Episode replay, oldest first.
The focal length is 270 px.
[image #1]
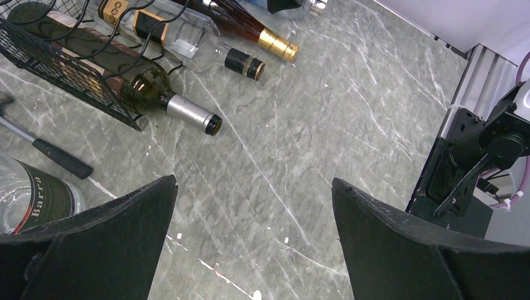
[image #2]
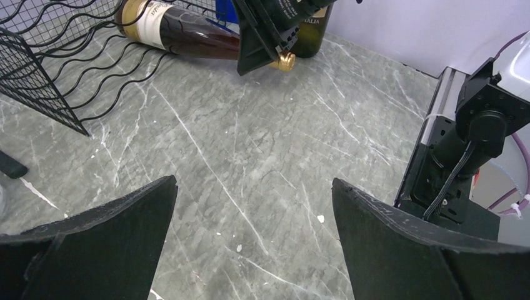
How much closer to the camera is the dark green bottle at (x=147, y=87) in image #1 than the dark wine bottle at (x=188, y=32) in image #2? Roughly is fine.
106mm
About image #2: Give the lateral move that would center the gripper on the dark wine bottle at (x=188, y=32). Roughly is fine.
123mm left
